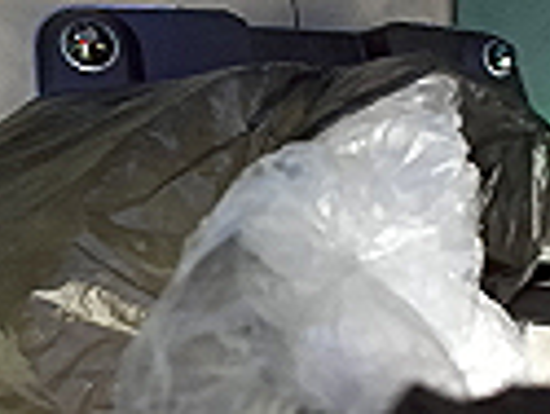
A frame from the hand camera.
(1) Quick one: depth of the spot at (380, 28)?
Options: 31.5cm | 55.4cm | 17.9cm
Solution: 55.4cm
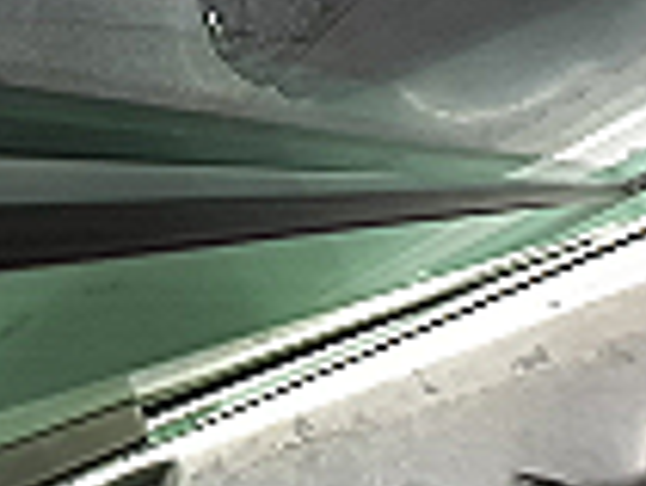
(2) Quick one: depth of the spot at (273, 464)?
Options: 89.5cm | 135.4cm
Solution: 135.4cm
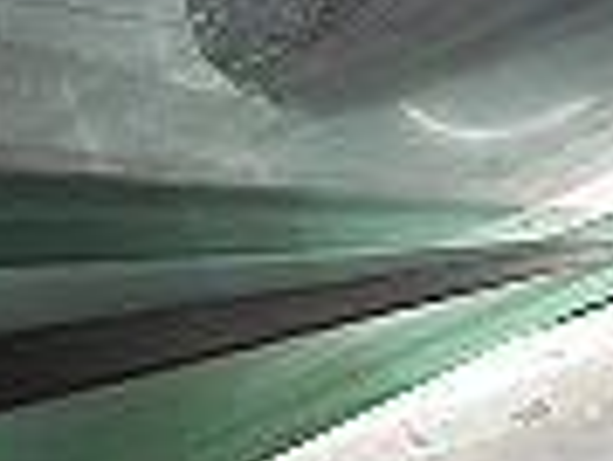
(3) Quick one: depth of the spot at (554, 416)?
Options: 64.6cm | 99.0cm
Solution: 99.0cm
